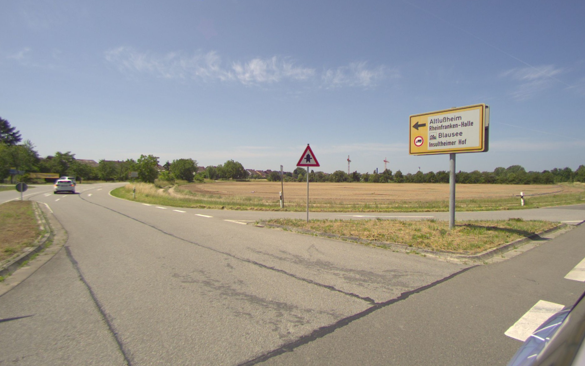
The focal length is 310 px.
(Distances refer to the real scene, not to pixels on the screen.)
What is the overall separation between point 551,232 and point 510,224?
1.11 m

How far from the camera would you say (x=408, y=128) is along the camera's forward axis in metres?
10.1

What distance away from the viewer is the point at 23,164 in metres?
66.9

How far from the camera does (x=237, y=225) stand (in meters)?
11.2

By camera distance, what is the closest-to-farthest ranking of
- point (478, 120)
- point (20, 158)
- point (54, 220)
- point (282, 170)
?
point (478, 120) < point (54, 220) < point (282, 170) < point (20, 158)

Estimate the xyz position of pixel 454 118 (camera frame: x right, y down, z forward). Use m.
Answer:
(4.72, -1.82, 9.13)

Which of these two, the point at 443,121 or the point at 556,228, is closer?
the point at 443,121

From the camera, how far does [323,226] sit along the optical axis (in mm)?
9938

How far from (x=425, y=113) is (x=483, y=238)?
402 cm

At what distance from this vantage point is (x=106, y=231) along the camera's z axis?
9.50 metres

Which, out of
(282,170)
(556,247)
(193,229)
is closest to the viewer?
(556,247)

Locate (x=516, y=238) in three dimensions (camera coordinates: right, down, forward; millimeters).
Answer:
(5803, 1389, 8152)

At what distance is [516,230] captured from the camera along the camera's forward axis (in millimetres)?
9094

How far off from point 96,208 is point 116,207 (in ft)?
3.35

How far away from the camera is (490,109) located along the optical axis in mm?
8651

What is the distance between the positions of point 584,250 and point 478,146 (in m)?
3.22

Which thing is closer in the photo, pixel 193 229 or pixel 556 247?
pixel 556 247

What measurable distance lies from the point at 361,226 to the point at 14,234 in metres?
9.55

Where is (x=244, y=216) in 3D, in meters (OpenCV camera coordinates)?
(-2.22, 1.49, 14.57)

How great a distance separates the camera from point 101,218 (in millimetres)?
12969

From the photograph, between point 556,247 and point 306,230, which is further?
point 306,230

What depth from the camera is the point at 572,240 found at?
825cm

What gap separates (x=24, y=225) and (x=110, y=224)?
91.7 inches
